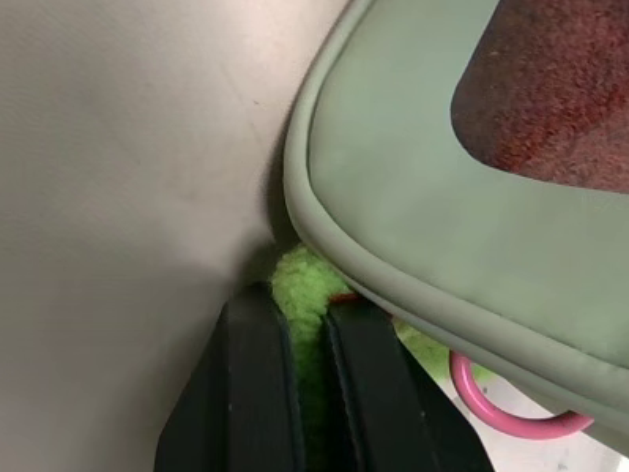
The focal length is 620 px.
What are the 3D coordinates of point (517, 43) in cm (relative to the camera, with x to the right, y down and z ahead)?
(3.0, -2.9, 9.8)

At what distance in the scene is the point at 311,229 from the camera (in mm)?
83

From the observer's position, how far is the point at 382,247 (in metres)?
0.082

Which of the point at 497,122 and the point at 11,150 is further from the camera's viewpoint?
the point at 497,122

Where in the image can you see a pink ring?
(505, 408)

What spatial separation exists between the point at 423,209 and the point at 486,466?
0.032 m

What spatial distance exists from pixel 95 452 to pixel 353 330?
1.67 inches

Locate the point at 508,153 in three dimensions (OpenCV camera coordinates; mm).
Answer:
(29, -12, 97)

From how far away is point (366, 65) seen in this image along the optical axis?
0.295 feet

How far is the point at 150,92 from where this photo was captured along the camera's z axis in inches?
3.17

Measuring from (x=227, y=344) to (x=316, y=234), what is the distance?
2.0cm

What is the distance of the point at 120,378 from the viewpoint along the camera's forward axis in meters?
0.088

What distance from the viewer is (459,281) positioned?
0.079 meters

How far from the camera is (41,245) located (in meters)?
0.075

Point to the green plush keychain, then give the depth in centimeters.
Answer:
[303, 281], 8.5 centimeters

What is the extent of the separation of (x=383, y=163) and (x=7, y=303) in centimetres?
5.2

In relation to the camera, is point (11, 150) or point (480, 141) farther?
point (480, 141)

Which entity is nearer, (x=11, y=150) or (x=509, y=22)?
(x=11, y=150)

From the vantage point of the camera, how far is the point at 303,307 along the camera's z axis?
83mm
